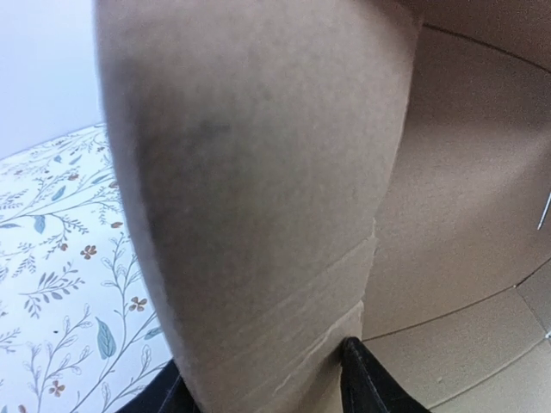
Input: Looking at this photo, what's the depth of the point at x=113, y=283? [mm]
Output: Roughly 200mm.
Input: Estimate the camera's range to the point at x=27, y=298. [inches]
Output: Estimated at 6.9in.
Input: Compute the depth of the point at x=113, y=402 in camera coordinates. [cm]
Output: The point at x=113, y=402 sits about 12.9cm away.
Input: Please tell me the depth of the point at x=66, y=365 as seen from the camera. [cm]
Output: Depth: 14.1cm.
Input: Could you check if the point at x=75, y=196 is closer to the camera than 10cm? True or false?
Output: False
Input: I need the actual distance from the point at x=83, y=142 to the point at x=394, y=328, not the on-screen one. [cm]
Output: Somewhere around 47.6cm.
